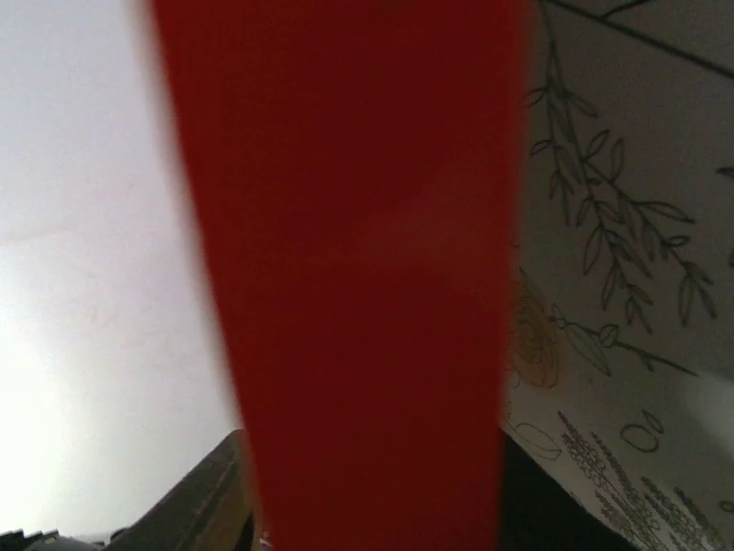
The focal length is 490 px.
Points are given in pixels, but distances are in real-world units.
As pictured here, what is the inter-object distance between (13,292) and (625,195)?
84.4cm

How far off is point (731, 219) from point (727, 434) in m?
0.030

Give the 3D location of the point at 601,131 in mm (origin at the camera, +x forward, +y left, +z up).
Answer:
(72, -33, 21)

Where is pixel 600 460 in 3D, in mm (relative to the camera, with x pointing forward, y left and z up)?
(99, -46, -36)

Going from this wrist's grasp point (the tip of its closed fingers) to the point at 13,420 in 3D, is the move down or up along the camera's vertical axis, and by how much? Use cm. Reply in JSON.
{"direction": "down", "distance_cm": 19.7}

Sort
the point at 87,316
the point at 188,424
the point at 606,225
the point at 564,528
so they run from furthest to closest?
the point at 188,424 > the point at 87,316 > the point at 606,225 > the point at 564,528

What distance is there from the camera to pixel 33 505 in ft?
2.617

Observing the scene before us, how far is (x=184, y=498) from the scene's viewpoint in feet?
0.207

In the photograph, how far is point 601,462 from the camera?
0.099 m

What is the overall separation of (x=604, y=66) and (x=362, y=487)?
65mm

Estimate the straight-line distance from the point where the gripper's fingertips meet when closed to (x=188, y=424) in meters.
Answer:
0.848

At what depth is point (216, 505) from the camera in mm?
67

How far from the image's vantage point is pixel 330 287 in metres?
0.053

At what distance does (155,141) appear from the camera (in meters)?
0.702

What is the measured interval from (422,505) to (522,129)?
65mm

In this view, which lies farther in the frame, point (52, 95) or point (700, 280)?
point (52, 95)

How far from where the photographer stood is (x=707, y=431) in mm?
71

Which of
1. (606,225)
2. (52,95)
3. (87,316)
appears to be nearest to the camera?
(606,225)

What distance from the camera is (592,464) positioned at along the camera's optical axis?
102mm

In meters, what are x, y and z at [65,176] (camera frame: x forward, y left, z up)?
(0.679, 0.431, 0.142)

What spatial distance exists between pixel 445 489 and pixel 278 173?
0.046 m

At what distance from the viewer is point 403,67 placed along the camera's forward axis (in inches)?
1.86

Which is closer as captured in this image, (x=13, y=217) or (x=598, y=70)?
(x=598, y=70)

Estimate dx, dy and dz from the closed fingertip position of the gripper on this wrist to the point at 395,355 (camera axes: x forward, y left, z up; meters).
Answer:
(-0.038, -0.006, 0.026)

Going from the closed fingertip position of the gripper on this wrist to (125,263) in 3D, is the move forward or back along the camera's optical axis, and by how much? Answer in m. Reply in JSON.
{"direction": "forward", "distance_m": 0.645}

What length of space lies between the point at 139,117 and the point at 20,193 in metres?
0.199

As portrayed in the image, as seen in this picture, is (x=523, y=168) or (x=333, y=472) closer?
(x=333, y=472)
